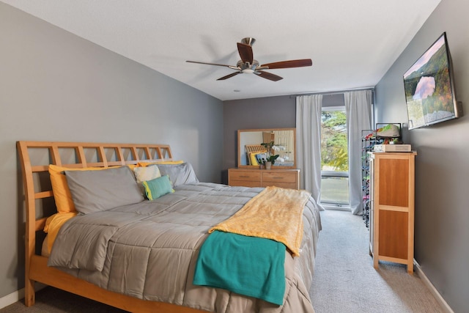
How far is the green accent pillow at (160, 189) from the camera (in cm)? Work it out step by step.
Edges: (144, 192), (171, 183)
True span ≈ 31.6 cm
Apparent span = √((171 − 144)² + (192 − 183)²) = 28 px
Focal length ≈ 230 px
Depth = focal length × true span ÷ apparent span = 230 × 31.6 ÷ 28 = 259.6 cm
